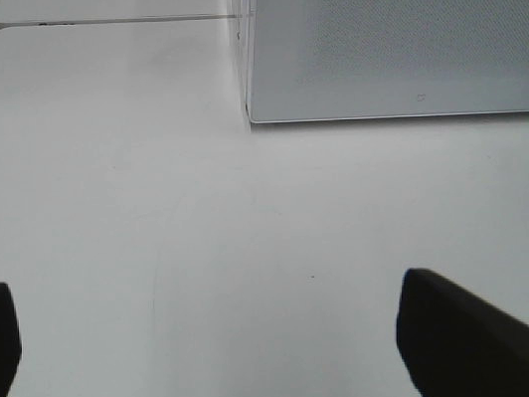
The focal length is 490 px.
(1) How far must I push the gripper forward so the fingertips line up with the microwave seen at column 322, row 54?
(1) 1.9 inches
(2) 15.7 inches
(3) 3.9 inches
(4) 7.8 inches
Solution: (2) 15.7 inches
(2) Does the end effector need a leftward or rightward shift to align with the microwave?
(1) right
(2) left
Solution: (1) right
(3) The microwave: does the gripper go up or down in its camera picture to point straight at it?
(1) up
(2) down
Solution: (1) up
